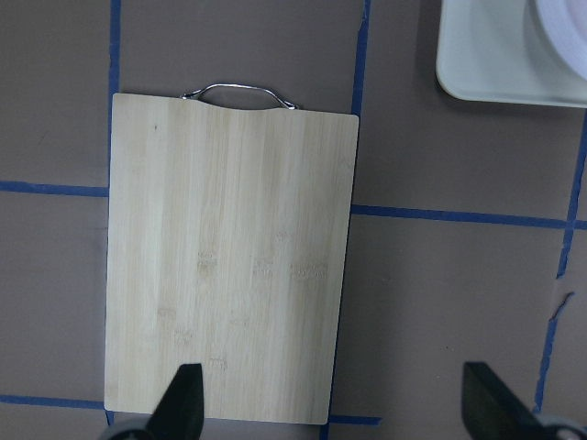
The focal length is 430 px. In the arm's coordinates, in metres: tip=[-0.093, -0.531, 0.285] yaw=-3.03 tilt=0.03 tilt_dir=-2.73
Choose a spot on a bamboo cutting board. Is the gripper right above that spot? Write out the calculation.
Bamboo cutting board: pixel (231, 199)
Where the gripper would land: (301, 249)
Offset right in the picture: about -0.069 m
Offset up in the picture: about 0.054 m
Picture right, in the arm's axes = (cos(yaw), sin(yaw)) = (cos(-3.03), sin(-3.03)) = (-0.994, -0.111)
Picture up, in the arm's axes = (-sin(yaw), cos(yaw)) = (0.111, -0.994)
Move = offset right * picture right + offset up * picture up = -0.069 * (-0.994, -0.111) + 0.054 * (0.111, -0.994) = (0.075, -0.046) m
Target = tip + move = (-0.093, -0.531) + (0.075, -0.046) = (-0.018, -0.577) m
Distance to move = sqrt(0.075^2 + (-0.046)^2) = 0.088 m
Lined up (within 0.02 m)? 0.088 >= 0.02, so no
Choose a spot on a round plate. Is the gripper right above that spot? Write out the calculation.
Round plate: pixel (563, 17)
Where the gripper would land: (301, 249)
Offset right in the picture: about 0.265 m
Offset up in the picture: about 0.224 m
Picture right, in the arm's axes = (cos(yaw), sin(yaw)) = (cos(-3.03), sin(-3.03)) = (-0.994, -0.111)
Picture up, in the arm's axes = (-sin(yaw), cos(yaw)) = (0.111, -0.994)
Move = offset right * picture right + offset up * picture up = 0.265 * (-0.994, -0.111) + 0.224 * (0.111, -0.994) = (-0.239, -0.252) m
Target = tip + move = (-0.093, -0.531) + (-0.239, -0.252) = (-0.332, -0.783) m
Distance to move = sqrt((-0.239)^2 + (-0.252)^2) = 0.347 m
Lined up (within 0.02 m)? 0.347 >= 0.02, so no
